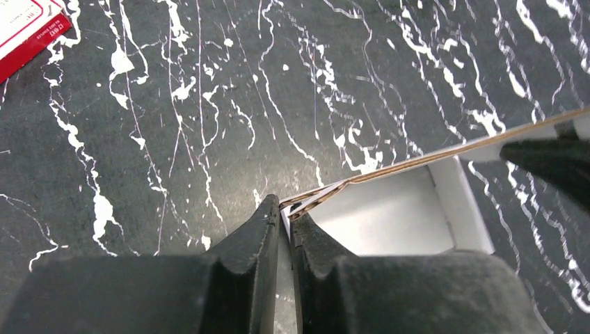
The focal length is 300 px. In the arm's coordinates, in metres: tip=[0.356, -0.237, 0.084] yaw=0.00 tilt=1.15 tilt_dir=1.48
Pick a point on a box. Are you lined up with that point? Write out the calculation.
Box: at (33, 20)
Where the gripper would land if it went straight down: (265, 219)
Error right in the image ≈ -0.160 m
Error up in the image ≈ 0.123 m
Image right, in the arm's axes = (cos(yaw), sin(yaw)) = (cos(0.00), sin(0.00)) = (1.000, 0.000)
Image up, in the arm's axes = (-sin(yaw), cos(yaw)) = (0.000, 1.000)
Move = error right · image right + error up · image up = -0.160 · (1.000, 0.000) + 0.123 · (0.000, 1.000) = (-0.160, 0.123) m
Goal = tip + move = (0.356, -0.237) + (-0.160, 0.123) = (0.196, -0.114) m
Length of the move = √((-0.160)² + 0.123²) = 0.202 m
Lined up (within 0.02 m)? 0.202 ≥ 0.02, so no
